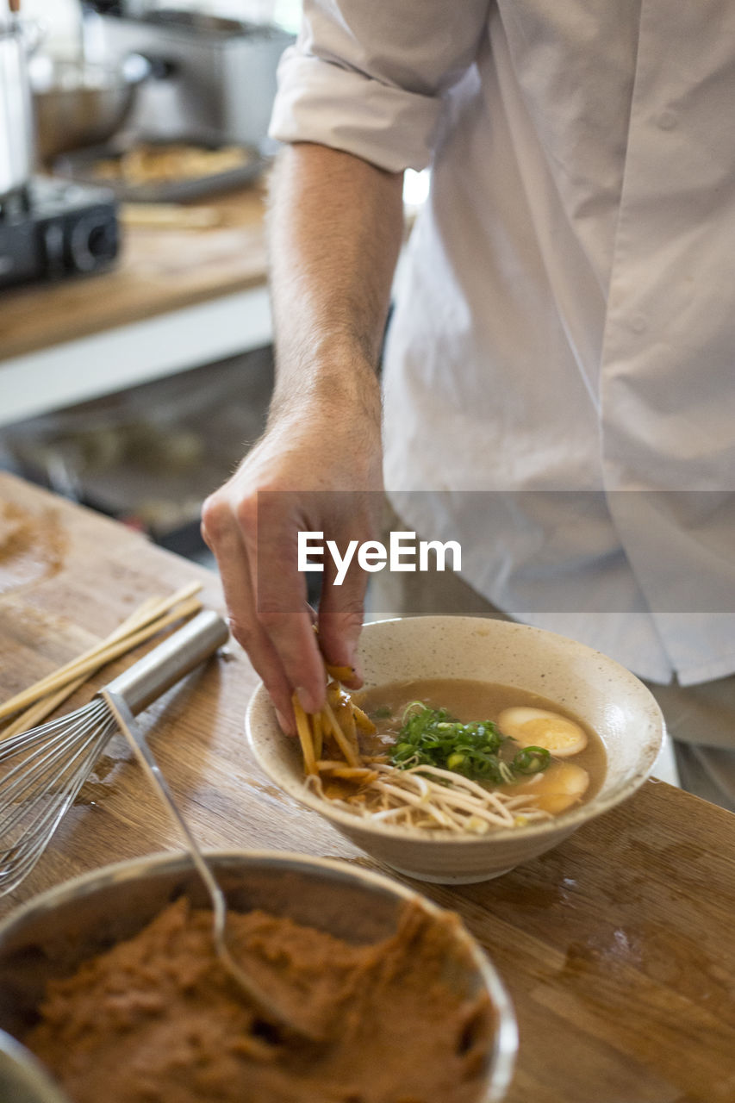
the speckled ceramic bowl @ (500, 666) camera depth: 0.899 m
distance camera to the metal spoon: 0.706 m
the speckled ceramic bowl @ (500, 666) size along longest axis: 0.204 m
